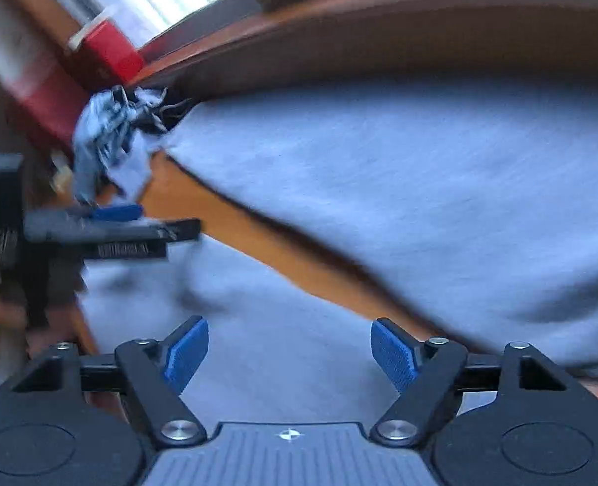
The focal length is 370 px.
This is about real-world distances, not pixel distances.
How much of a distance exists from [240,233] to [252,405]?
185 millimetres

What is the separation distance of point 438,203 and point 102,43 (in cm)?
88.7

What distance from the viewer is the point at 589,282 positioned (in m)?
0.156

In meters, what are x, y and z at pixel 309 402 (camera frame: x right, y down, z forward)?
(0.006, 0.096, 0.208)

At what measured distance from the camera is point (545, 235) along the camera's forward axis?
0.191 meters

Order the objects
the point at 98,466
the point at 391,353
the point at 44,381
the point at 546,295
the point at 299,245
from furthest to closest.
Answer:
the point at 299,245
the point at 546,295
the point at 391,353
the point at 44,381
the point at 98,466

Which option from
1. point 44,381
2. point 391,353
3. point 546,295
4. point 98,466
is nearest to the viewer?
point 98,466

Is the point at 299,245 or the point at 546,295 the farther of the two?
the point at 299,245

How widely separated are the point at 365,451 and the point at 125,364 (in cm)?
6.0

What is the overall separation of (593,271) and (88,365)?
0.232m

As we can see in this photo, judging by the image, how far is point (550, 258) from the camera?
0.589 feet

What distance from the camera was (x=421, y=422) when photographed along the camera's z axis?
0.194 ft

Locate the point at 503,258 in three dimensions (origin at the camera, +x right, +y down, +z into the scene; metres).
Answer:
(0.125, 0.009, 0.202)

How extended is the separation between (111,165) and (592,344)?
714 millimetres

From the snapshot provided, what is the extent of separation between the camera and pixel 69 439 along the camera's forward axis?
0.048 metres

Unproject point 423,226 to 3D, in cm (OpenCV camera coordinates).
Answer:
(8.7, -1.2, 24.8)

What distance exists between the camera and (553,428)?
0.163 ft

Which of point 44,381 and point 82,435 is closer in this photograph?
point 82,435

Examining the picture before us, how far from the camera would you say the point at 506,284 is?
0.623 feet

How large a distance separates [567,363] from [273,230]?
26.5 centimetres

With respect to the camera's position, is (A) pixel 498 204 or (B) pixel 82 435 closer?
(B) pixel 82 435

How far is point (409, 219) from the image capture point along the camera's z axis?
0.259 meters

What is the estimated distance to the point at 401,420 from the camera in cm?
6.0
